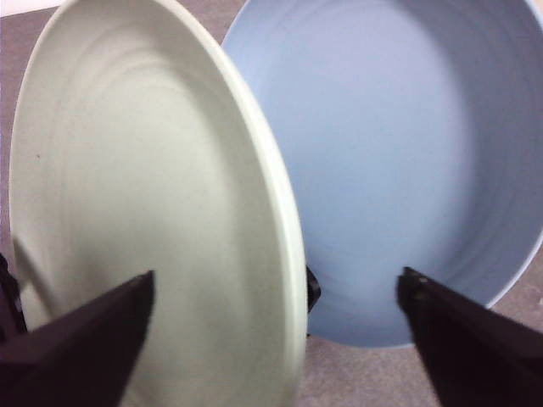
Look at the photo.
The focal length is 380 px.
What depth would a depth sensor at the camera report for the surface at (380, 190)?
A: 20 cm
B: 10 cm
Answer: A
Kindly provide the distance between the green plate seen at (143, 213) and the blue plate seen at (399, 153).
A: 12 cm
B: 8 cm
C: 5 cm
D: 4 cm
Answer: A
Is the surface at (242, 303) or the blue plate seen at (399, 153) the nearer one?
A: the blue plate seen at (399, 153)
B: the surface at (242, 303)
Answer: B
